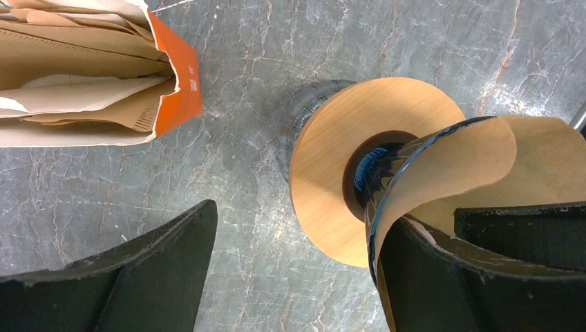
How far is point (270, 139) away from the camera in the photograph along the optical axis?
26.9 cm

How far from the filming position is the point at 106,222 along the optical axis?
0.259 meters

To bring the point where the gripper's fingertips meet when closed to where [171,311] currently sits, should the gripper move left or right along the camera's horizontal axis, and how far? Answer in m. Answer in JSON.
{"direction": "left", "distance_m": 0.038}

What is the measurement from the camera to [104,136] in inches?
5.07

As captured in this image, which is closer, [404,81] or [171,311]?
[171,311]

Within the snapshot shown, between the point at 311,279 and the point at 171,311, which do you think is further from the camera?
the point at 311,279

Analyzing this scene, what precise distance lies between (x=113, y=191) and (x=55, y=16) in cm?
16.6

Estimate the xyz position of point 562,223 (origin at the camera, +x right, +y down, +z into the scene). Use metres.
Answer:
(0.095, 0.020, 0.107)

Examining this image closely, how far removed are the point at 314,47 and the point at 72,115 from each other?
0.612ft

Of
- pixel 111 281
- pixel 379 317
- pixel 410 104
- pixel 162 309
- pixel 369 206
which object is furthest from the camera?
pixel 379 317

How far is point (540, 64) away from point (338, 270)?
298 mm

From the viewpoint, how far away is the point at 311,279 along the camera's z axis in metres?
0.315

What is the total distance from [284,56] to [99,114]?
159 millimetres

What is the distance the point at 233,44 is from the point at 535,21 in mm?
294

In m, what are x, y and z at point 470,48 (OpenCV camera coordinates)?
(0.166, -0.114, 0.285)

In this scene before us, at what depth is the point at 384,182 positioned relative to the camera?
0.440 feet

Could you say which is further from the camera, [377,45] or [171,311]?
[377,45]

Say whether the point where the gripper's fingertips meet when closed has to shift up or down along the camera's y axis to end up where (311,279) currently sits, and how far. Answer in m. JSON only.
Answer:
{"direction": "down", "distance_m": 0.099}

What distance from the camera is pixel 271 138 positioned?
269 mm

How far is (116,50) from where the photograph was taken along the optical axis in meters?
0.169

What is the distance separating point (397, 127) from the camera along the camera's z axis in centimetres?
17.1

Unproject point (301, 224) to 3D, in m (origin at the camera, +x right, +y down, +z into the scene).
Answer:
(0.002, 0.034, 0.177)

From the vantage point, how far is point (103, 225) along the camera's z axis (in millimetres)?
258

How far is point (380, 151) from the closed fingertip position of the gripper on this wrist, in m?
0.062

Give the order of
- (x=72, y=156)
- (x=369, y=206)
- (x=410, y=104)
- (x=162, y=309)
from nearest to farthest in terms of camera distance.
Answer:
(x=162, y=309), (x=369, y=206), (x=410, y=104), (x=72, y=156)

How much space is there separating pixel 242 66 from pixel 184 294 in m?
0.193

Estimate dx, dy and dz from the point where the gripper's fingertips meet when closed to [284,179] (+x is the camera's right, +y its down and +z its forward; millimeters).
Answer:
(-11, -7, 131)
